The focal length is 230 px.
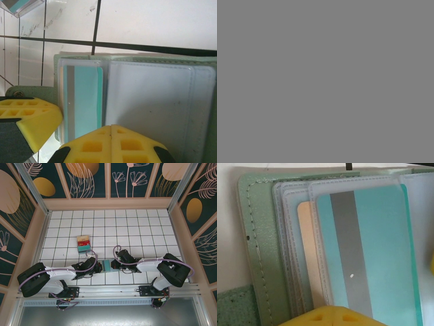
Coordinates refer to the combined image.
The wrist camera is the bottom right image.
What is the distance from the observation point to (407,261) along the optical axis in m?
0.12

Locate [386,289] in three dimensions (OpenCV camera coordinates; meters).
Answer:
(0.030, 0.022, 0.114)

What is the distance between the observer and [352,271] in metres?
0.10

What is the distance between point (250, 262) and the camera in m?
0.08

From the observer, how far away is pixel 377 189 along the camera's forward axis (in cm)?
10.9

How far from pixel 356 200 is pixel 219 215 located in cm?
5.7

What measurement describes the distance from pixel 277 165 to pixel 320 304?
0.196 feet

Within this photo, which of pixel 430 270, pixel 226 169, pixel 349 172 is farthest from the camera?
pixel 430 270

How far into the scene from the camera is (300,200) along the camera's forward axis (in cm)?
8.8

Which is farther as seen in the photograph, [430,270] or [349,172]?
[430,270]

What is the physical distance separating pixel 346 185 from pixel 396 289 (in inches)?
2.32

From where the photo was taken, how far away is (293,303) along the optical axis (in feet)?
0.30

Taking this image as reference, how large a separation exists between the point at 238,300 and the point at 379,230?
6.9cm

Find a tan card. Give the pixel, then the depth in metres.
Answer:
[311,247], 0.091 metres

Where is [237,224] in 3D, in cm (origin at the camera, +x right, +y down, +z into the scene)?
(-3.2, -0.7, 8.4)

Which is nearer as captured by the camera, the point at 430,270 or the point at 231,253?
the point at 231,253

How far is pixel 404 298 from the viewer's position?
4.77 inches

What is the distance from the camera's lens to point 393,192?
115 mm
